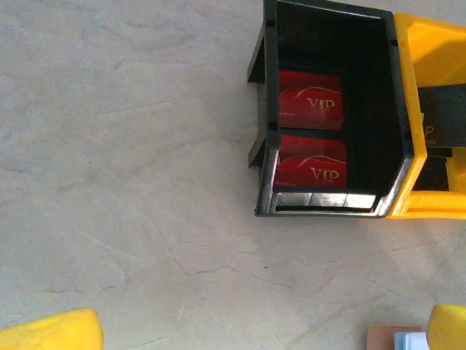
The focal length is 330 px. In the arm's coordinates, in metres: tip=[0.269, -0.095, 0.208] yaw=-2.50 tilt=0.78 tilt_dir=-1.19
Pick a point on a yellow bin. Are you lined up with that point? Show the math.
Yellow bin: pixel (442, 53)
Going straight down, the gripper lands at: (205, 308)
Offset right in the image: about 0.223 m
Offset up in the image: about 0.244 m
Image right, in the arm's axes = (cos(yaw), sin(yaw)) = (cos(-2.50), sin(-2.50)) = (-0.801, -0.598)
Image up, in the arm's axes = (-sin(yaw), cos(yaw)) = (0.598, -0.801)
Move = offset right * image right + offset up * image up = 0.223 * (-0.801, -0.598) + 0.244 * (0.598, -0.801) = (-0.033, -0.329) m
Target = tip + move = (0.269, -0.095) + (-0.033, -0.329) = (0.236, -0.424) m
Length of the move = sqrt((-0.033)^2 + (-0.329)^2) = 0.331 m
Lined up (within 0.02 m)? 0.331 >= 0.02, so no
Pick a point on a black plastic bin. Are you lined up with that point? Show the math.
Black plastic bin: pixel (345, 41)
Going straight down, the gripper lands at: (205, 308)
Offset right in the image: about 0.119 m
Offset up in the image: about 0.243 m
Image right, in the arm's axes = (cos(yaw), sin(yaw)) = (cos(-2.50), sin(-2.50)) = (-0.801, -0.598)
Image up, in the arm's axes = (-sin(yaw), cos(yaw)) = (0.598, -0.801)
Move = offset right * image right + offset up * image up = 0.119 * (-0.801, -0.598) + 0.243 * (0.598, -0.801) = (0.050, -0.266) m
Target = tip + move = (0.269, -0.095) + (0.050, -0.266) = (0.319, -0.361) m
Length of the move = sqrt(0.050^2 + (-0.266)^2) = 0.271 m
Lined up (within 0.02 m)? 0.271 >= 0.02, so no
